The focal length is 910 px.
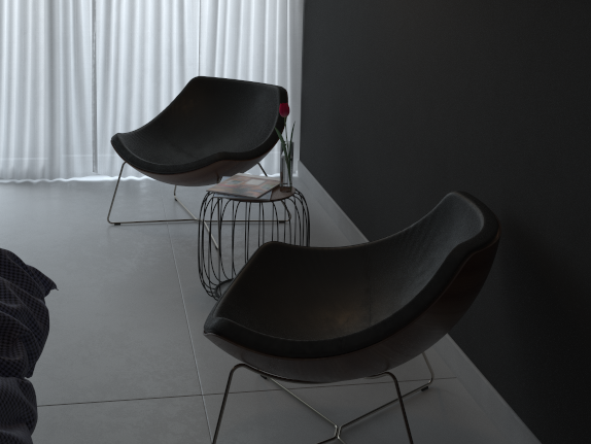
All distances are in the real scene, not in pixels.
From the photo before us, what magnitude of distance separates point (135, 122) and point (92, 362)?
7.97ft

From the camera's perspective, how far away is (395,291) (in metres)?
2.84

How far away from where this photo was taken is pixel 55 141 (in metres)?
5.28

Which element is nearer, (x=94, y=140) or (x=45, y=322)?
(x=45, y=322)

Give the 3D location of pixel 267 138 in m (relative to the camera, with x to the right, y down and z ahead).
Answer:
(-0.14, -0.40, 4.42)

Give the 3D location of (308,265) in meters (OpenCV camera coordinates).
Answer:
(0.04, 0.13, 2.98)

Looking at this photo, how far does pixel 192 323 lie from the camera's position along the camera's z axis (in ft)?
11.5

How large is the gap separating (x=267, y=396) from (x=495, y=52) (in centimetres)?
130

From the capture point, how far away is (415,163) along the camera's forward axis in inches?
138

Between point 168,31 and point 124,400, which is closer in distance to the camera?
point 124,400

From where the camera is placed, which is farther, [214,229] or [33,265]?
[214,229]

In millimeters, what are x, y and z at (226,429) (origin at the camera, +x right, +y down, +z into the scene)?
(-205, 599, 2809)

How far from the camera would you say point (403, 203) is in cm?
367

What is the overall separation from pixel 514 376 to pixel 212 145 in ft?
7.97

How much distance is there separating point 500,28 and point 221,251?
6.55 ft

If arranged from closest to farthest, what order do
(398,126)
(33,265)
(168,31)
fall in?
1. (398,126)
2. (33,265)
3. (168,31)

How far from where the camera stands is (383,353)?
232 cm

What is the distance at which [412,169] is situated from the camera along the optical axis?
11.6 feet

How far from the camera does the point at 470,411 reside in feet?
9.69

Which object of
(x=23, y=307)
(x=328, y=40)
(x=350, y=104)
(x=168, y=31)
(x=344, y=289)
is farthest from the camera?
(x=168, y=31)

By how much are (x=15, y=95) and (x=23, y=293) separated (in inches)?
122

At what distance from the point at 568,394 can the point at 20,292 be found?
1.42 meters

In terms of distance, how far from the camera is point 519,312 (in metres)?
2.68
